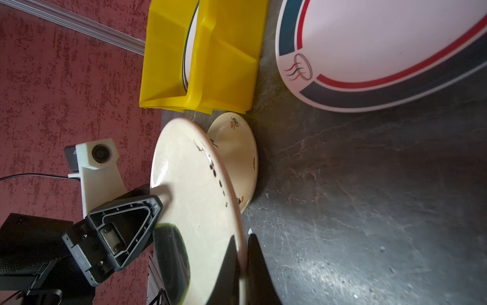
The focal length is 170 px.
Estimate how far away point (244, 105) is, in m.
0.241
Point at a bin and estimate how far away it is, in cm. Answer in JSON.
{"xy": [224, 66], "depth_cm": 20.4}
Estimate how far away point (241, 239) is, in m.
0.079
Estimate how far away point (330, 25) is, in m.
0.164
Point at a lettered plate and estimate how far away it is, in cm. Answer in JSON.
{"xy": [235, 150], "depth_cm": 27.1}
